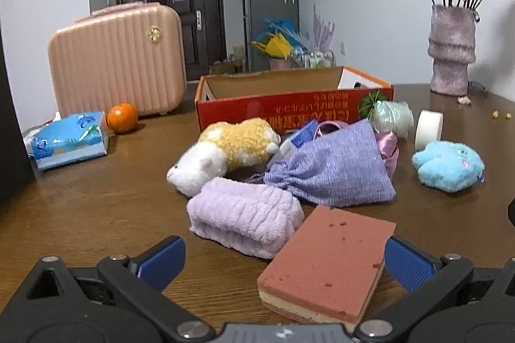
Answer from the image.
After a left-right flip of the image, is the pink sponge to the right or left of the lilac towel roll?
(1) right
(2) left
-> (2)
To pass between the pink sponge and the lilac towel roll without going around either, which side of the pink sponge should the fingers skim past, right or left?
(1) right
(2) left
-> (2)
